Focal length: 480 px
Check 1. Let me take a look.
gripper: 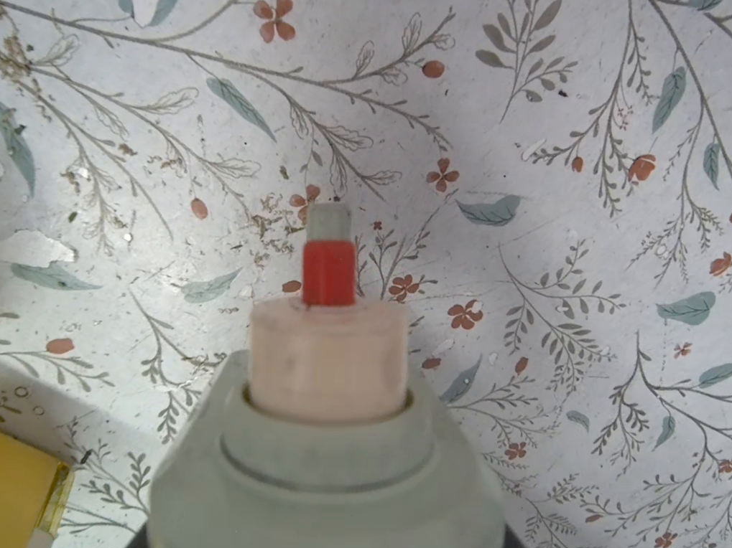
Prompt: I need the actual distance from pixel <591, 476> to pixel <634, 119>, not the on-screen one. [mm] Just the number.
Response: 208

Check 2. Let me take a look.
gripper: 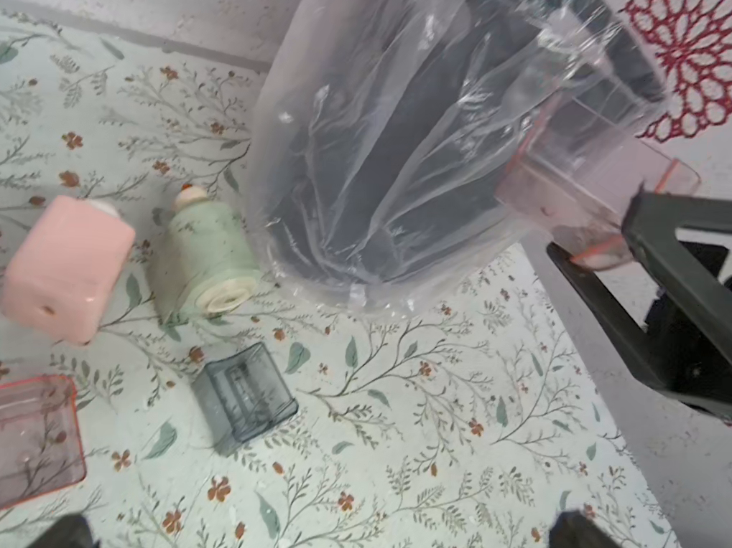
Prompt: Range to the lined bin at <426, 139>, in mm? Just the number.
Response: 306

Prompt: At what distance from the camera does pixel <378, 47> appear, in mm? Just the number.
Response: 304

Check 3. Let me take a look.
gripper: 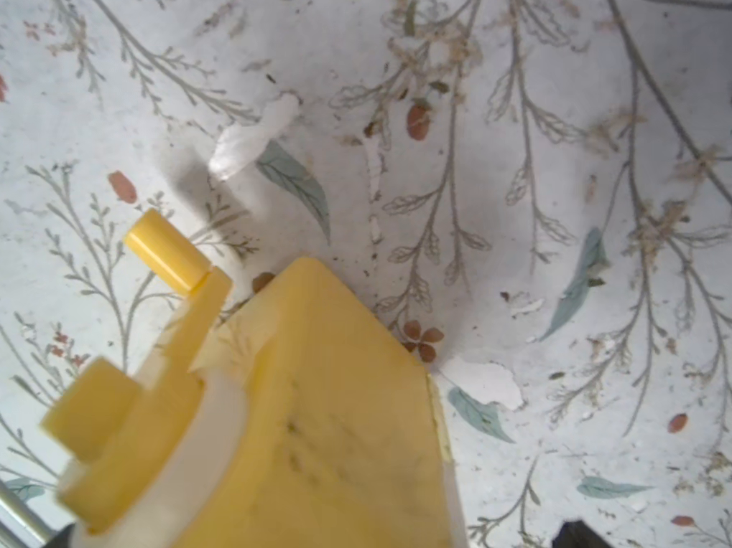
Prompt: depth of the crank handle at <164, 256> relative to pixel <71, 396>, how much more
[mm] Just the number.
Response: 33

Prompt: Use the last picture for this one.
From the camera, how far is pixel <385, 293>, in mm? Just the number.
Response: 139

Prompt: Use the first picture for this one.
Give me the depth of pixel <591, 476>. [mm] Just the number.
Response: 307

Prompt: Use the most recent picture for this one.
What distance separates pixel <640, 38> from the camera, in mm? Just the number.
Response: 108

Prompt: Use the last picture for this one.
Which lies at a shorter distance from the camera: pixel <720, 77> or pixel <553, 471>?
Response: pixel <720, 77>

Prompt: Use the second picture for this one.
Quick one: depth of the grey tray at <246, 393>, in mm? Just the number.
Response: 368

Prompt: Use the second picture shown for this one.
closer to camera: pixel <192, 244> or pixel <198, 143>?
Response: pixel <192, 244>

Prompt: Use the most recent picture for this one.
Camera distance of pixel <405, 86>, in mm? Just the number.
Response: 112

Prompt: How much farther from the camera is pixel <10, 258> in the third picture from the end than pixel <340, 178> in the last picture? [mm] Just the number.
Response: 50

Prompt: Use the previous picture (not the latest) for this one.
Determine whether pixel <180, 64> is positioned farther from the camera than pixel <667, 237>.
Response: Yes

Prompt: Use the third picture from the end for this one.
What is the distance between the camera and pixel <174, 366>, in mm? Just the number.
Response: 208

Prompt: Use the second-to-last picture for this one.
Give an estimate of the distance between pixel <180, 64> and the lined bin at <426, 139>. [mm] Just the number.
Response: 328

